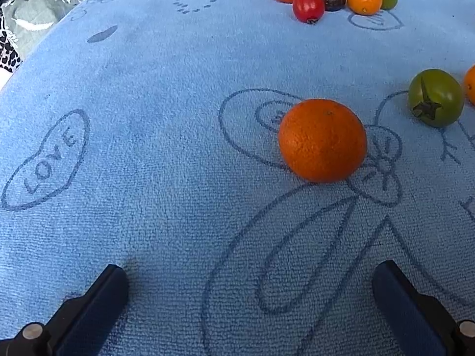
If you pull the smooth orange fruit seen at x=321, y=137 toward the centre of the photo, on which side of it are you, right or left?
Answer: Left.
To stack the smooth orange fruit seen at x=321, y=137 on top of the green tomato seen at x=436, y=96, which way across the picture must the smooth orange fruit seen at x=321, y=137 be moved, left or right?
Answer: Right.
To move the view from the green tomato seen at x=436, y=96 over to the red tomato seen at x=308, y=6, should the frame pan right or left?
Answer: Left.
